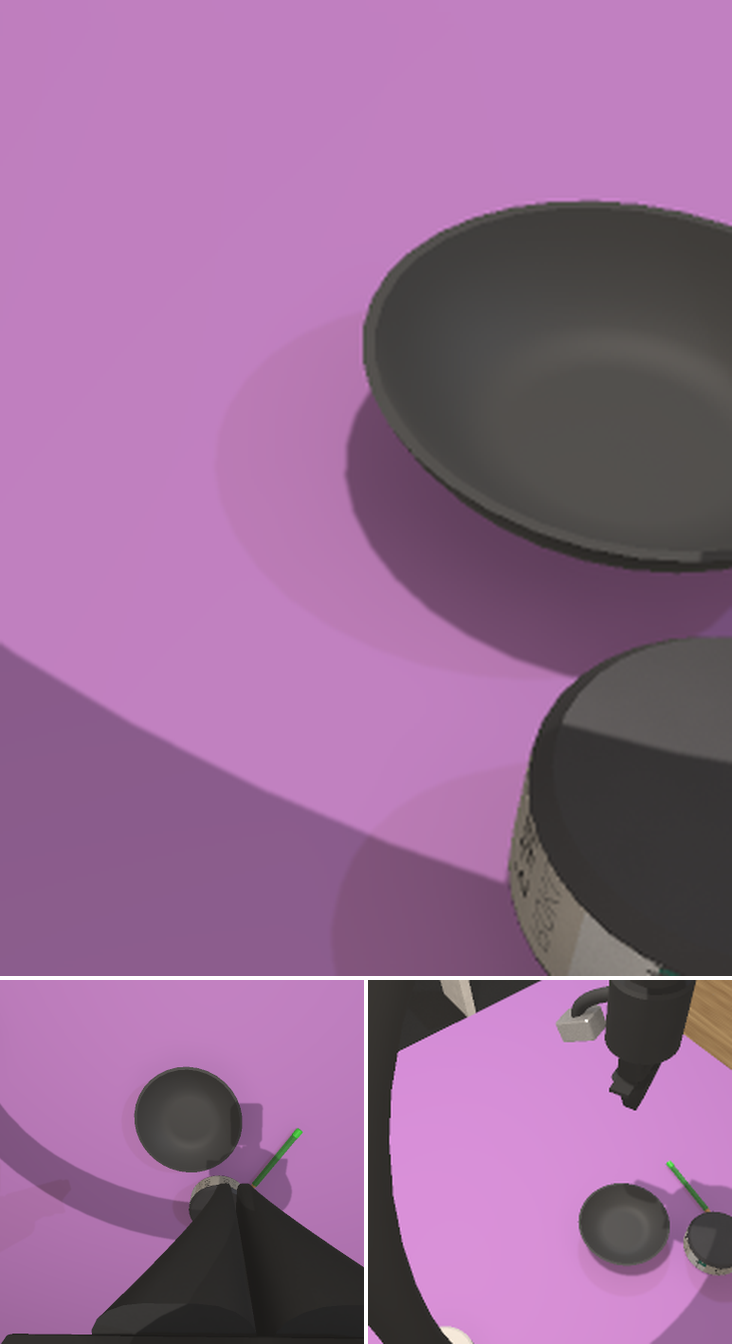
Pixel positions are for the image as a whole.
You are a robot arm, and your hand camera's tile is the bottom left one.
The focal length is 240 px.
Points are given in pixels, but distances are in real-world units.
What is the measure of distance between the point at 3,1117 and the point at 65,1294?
0.366 meters

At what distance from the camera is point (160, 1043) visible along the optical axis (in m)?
0.286

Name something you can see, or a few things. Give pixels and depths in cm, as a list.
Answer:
- bowl (188, 1119): 31.6 cm
- pencil (276, 1158): 31.5 cm

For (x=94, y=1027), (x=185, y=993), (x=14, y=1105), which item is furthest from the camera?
(x=14, y=1105)

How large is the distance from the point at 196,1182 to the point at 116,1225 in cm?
16.2

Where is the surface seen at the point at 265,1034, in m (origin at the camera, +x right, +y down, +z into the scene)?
(0.094, -0.143, 0.264)

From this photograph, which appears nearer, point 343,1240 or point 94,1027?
point 94,1027

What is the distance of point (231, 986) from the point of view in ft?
0.823

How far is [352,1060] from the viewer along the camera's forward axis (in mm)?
260

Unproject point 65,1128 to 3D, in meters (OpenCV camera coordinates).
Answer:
(-0.159, -0.046, 0.352)

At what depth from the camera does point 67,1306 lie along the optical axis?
21.07 inches

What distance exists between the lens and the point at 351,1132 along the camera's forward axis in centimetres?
29.5

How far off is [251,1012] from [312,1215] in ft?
0.956

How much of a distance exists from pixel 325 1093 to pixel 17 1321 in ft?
2.496

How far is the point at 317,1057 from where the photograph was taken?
0.869ft

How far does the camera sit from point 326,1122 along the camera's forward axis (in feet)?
0.965

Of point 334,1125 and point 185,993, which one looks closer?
point 185,993

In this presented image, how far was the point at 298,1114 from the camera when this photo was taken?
295 mm
